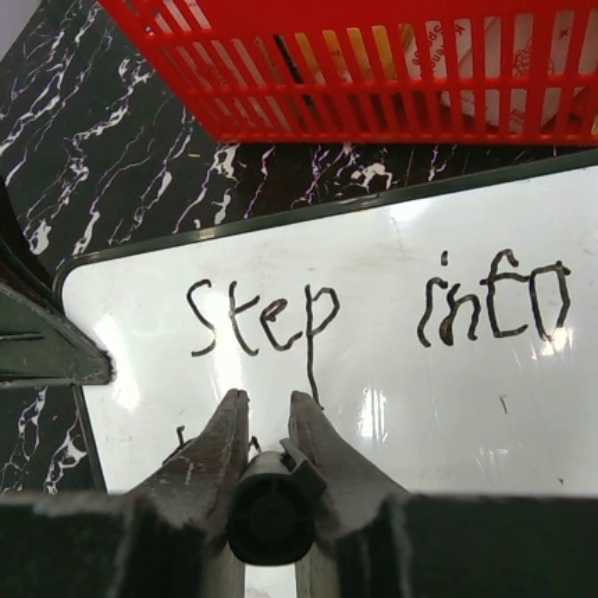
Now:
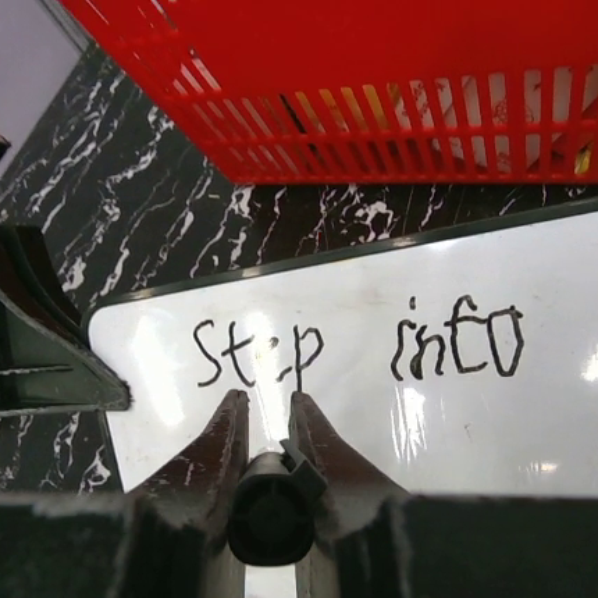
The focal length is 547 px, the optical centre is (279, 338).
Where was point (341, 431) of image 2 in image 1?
[357, 405]
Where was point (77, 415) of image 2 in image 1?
[44, 390]
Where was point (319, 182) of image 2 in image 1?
[311, 141]
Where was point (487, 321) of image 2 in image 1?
[529, 279]
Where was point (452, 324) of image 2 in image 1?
[489, 282]
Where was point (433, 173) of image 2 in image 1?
[438, 131]
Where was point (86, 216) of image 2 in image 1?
[51, 175]
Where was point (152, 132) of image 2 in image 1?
[123, 86]
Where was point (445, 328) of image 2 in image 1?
[481, 287]
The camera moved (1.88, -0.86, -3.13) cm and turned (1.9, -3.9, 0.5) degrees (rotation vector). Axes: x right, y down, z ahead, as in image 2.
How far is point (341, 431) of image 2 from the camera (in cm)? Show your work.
Match in image 1: (357, 405)
Lens distortion: small
Without the rotation = (357, 405) rotated by (-1.9, 3.9, -0.5) degrees = (397, 424)
Shift in x = 397 − 341 = 56 px
Pixels from centre = 397 − 279 = 118 px
Depth = (focal length × move right − pixels from centre × move ahead) / shift = (547 × 1.88 − 118 × (-3.13)) / 56 = (1028.36 − (-369.34)) / 56 = 1397.7 / 56 = 25.0 cm
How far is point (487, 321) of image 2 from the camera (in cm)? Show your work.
Match in image 1: (529, 279)
Lens distortion: small
Without the rotation = (529, 279) rotated by (-1.9, 3.9, -0.5) degrees = (574, 293)
Shift in x = 574 − 487 = 87 px
Pixels from centre = 574 − 279 = 295 px
Depth = (focal length × move right − pixels from centre × move ahead) / shift = (547 × 1.88 − 295 × (-3.13)) / 87 = (1028.36 − (-923.35)) / 87 = 1951.71 / 87 = 22.4 cm
